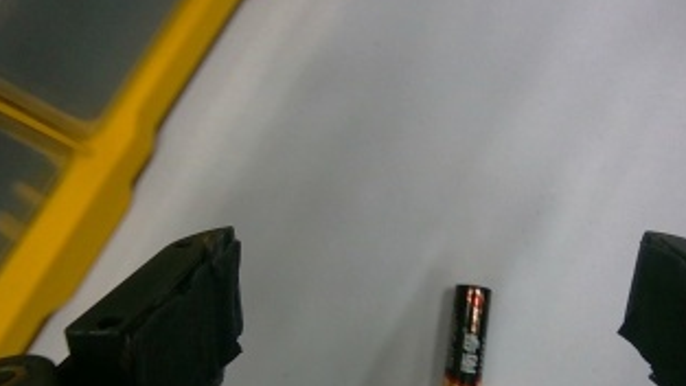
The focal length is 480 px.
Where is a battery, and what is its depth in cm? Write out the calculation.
Pixel: (472, 297)
Edge pixels: (447, 350), (484, 355)
Size in pixels = sqrt((484 - 447)^2 + (355 - 350)^2) = 37 px
Actual size: about 1.4 cm
Distance = focal length * actual size / size in pixels = 480 * 1.4 / 37 = 18.2 cm
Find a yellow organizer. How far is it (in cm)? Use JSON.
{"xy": [49, 119], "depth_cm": 16.4}
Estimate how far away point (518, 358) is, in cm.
18.5
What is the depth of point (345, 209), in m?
0.199
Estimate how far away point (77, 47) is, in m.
0.162
